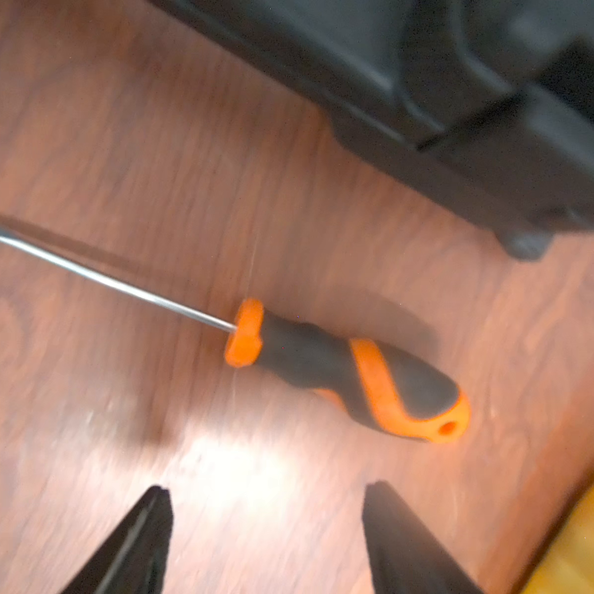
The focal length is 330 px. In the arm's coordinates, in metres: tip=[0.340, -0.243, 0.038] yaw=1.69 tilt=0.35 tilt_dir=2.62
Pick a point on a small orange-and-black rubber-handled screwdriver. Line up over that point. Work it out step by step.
Small orange-and-black rubber-handled screwdriver: at (395, 394)
Where the gripper would land: (255, 441)
Offset right in the image ≈ 0.038 m
Offset up in the image ≈ 0.024 m
Image right, in the arm's axes = (cos(yaw), sin(yaw)) = (cos(1.69), sin(1.69)) = (-0.119, 0.993)
Image up, in the arm's axes = (-sin(yaw), cos(yaw)) = (-0.993, -0.119)
Move = offset right × image right + offset up × image up = 0.038 × (-0.119, 0.993) + 0.024 × (-0.993, -0.119) = (-0.028, 0.035) m
Goal = tip + move = (0.340, -0.243) + (-0.028, 0.035) = (0.312, -0.208) m
Distance to move = √((-0.028)² + 0.035²) = 0.045 m
Lined up before moving (within 0.02 m)? 0.045 ≥ 0.02, so no
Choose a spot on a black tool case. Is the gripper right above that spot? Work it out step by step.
Black tool case: at (553, 114)
Where the gripper would land: (255, 441)
Offset right in the image ≈ 0.038 m
Offset up in the image ≈ 0.085 m
Image right, in the arm's axes = (cos(yaw), sin(yaw)) = (cos(1.69), sin(1.69)) = (-0.119, 0.993)
Image up, in the arm's axes = (-sin(yaw), cos(yaw)) = (-0.993, -0.119)
Move = offset right × image right + offset up × image up = 0.038 × (-0.119, 0.993) + 0.085 × (-0.993, -0.119) = (-0.089, 0.028) m
Goal = tip + move = (0.340, -0.243) + (-0.089, 0.028) = (0.251, -0.215) m
Distance to move = √((-0.089)² + 0.028²) = 0.093 m
Lined up (within 0.02 m)? 0.093 ≥ 0.02, so no
